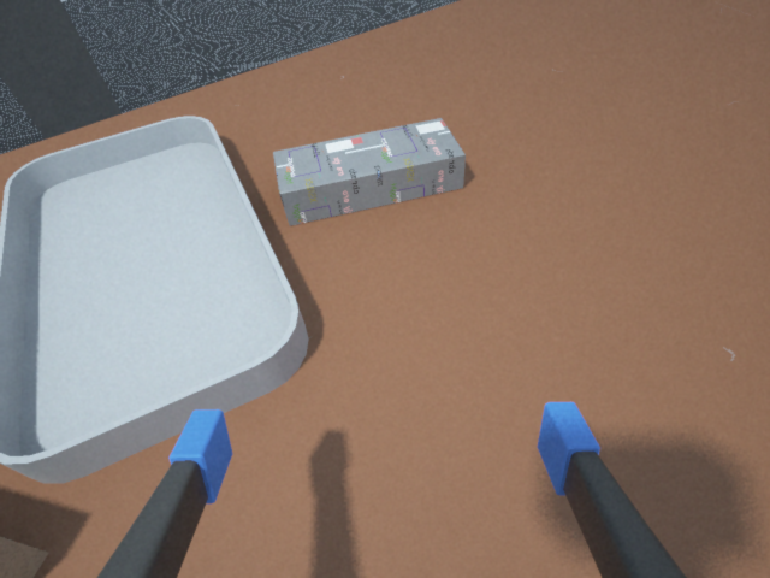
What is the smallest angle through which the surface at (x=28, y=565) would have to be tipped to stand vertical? 0 degrees
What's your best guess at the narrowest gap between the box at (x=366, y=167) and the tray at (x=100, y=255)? 17 mm
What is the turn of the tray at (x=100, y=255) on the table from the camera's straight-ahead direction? 21 degrees
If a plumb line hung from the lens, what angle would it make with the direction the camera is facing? 40 degrees
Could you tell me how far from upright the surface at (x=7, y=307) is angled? 0 degrees
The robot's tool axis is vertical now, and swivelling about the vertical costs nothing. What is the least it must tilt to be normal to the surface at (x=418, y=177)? 90 degrees
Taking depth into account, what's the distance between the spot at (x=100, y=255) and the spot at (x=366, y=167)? 164 mm
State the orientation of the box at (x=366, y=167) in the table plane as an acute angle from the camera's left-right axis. 14 degrees
